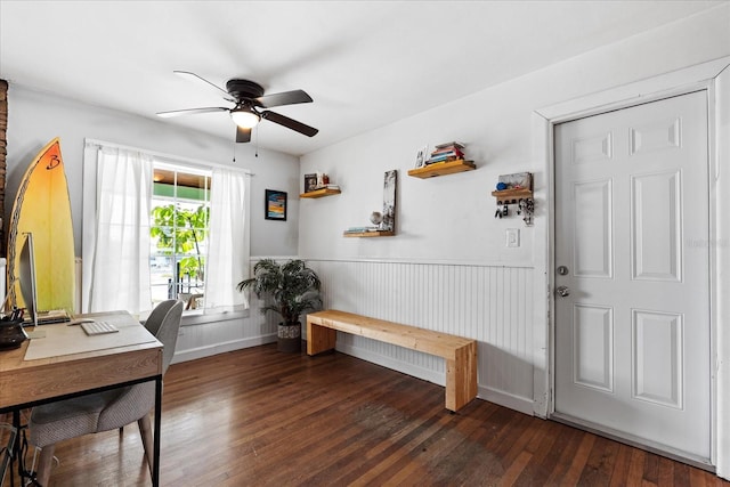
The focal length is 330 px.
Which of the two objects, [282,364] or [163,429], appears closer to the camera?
[163,429]

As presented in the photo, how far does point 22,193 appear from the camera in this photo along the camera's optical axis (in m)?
2.55

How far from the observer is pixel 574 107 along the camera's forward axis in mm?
2309

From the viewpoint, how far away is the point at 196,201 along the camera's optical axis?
384 cm

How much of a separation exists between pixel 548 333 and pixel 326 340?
238 cm

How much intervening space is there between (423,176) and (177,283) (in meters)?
2.99

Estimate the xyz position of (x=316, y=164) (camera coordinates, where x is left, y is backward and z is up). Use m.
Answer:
(0.65, -4.45, 1.06)

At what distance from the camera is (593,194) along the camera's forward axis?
2.30 metres

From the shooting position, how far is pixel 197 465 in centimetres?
184

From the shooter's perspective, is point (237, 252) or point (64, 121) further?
point (237, 252)

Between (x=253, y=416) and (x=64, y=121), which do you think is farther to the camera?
(x=64, y=121)

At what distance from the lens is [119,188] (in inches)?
127

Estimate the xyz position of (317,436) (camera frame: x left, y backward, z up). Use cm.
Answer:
(31, -215, -126)

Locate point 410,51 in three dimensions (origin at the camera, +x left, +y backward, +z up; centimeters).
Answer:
(-31, -226, 131)

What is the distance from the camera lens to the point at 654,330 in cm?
206

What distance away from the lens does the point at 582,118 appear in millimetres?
2344

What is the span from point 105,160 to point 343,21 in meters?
2.70

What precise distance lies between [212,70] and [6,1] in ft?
3.46

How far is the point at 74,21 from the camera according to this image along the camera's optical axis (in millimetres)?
1971

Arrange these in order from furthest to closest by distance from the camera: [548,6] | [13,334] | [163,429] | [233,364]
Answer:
[233,364] → [163,429] → [548,6] → [13,334]

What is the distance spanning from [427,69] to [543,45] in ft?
2.53

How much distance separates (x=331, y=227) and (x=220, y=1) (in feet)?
8.80

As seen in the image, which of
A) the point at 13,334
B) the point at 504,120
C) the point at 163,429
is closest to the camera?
the point at 13,334
